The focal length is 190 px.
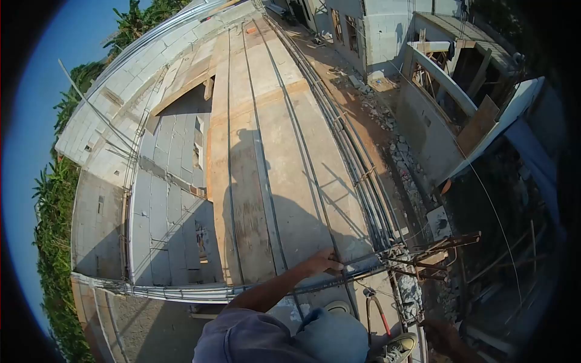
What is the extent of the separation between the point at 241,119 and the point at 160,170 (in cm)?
121.5

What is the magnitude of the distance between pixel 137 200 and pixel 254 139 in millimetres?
1195

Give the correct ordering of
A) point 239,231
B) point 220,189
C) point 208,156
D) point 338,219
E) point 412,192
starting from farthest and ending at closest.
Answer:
point 412,192
point 208,156
point 220,189
point 239,231
point 338,219

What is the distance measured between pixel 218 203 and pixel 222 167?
17.9cm

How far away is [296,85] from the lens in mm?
917

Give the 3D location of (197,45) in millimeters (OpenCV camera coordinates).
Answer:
(-1378, -2097, 1995)

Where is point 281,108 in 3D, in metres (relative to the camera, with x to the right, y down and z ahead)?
(-0.033, -0.377, 0.888)

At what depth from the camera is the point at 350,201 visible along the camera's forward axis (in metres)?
0.639

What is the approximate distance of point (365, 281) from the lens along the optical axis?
507 mm

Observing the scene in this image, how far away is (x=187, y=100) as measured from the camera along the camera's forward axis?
2.188 metres

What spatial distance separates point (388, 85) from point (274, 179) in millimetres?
7084

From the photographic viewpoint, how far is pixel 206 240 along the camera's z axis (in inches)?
80.25

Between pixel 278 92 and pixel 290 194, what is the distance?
1.942ft

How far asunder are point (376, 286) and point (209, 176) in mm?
888

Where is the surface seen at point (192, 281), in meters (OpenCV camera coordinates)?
(-0.938, 0.955, 1.466)

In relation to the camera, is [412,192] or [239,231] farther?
[412,192]

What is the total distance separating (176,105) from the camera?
195.0 cm

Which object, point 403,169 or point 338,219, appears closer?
point 338,219

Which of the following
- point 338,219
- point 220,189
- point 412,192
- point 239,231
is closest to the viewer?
point 338,219

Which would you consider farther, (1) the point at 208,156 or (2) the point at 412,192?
(2) the point at 412,192

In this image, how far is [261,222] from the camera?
0.712 m

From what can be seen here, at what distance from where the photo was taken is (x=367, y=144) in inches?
177.12

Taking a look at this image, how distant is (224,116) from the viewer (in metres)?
0.988
